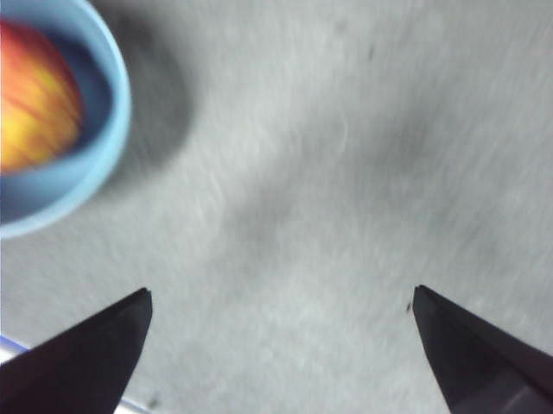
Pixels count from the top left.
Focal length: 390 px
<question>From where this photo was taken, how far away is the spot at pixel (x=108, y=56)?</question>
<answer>18.8 cm</answer>
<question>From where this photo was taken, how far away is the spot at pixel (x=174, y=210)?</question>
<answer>22.2 cm</answer>
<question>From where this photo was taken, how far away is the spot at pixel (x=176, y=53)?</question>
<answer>22.2 cm</answer>
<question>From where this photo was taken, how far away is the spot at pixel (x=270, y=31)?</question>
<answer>23.0 cm</answer>
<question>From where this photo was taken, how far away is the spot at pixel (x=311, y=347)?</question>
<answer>23.5 cm</answer>
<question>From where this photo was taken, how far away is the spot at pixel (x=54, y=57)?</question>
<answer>17.3 cm</answer>
